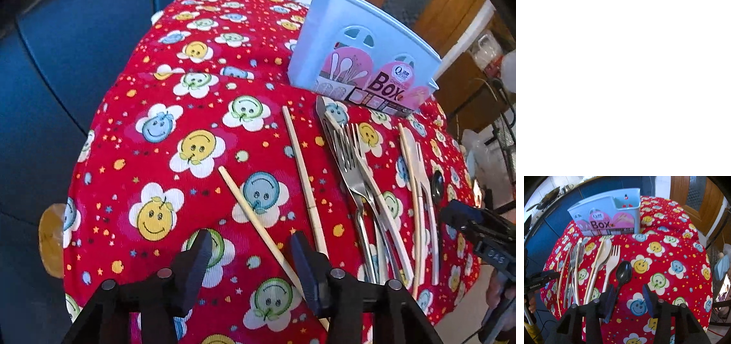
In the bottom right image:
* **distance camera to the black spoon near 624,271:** 5.3 inches
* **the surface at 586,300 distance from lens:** 5.1 inches
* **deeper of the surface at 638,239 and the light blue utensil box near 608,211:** The surface at 638,239
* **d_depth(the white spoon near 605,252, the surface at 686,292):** 1.9 inches
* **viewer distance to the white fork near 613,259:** 6.2 inches
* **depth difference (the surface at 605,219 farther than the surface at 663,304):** 3.5 inches
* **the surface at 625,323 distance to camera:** 4.2 inches
